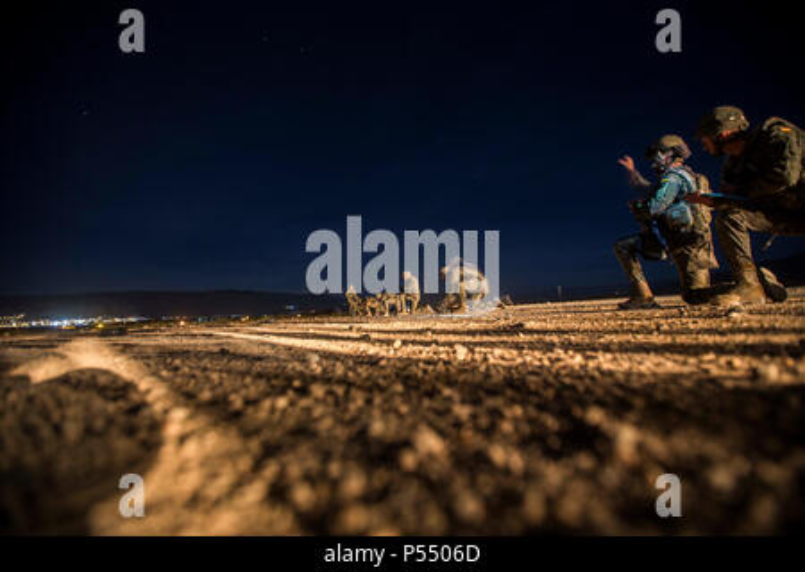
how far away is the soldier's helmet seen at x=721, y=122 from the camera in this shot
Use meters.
~1.81 m
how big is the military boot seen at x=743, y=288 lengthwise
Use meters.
~0.34 m
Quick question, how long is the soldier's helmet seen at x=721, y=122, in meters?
~0.26 m
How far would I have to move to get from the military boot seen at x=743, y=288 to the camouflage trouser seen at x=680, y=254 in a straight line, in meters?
~0.39 m
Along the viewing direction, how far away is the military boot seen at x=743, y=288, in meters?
~2.13 m
